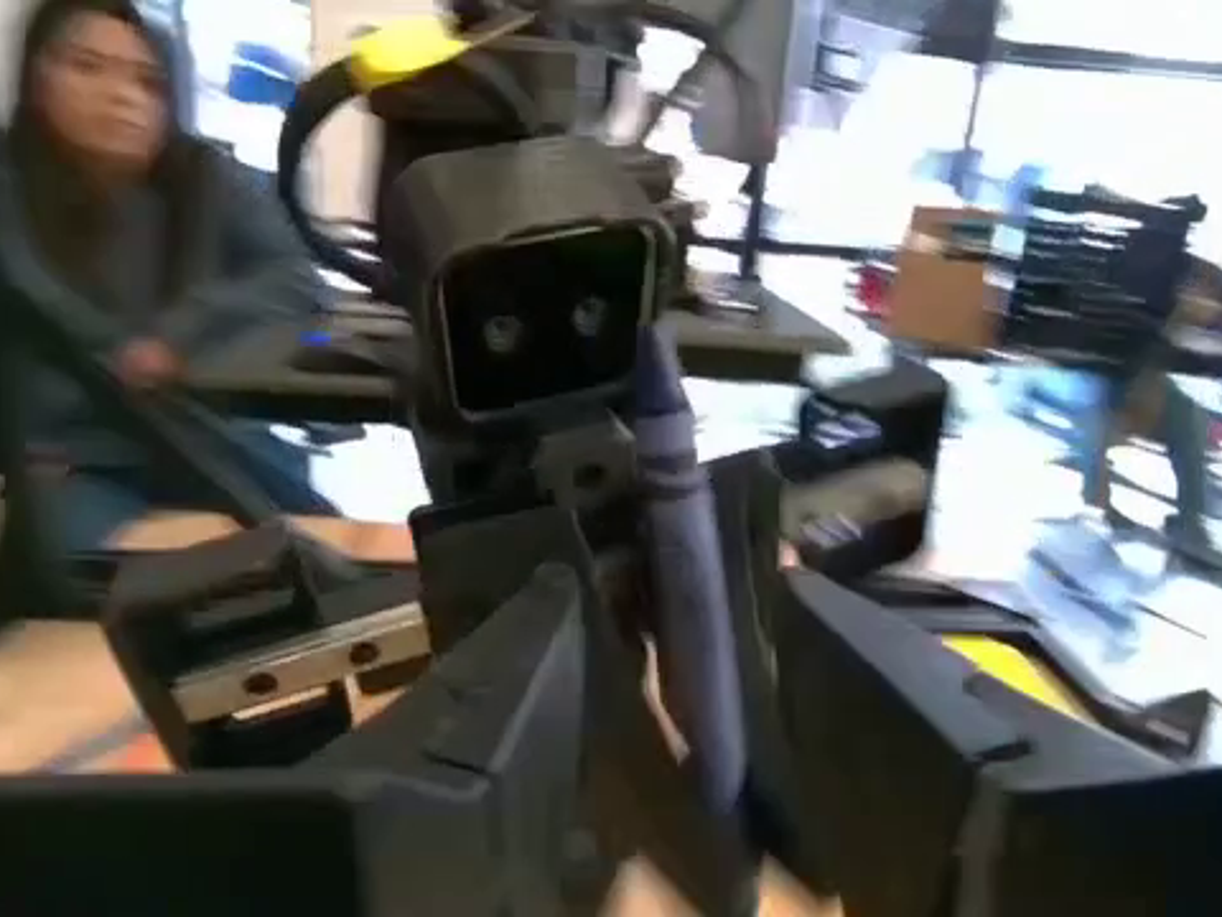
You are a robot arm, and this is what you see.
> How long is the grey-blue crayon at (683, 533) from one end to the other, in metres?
Roughly 0.09 m at its longest.
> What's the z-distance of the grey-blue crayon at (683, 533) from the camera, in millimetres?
About 155 mm.
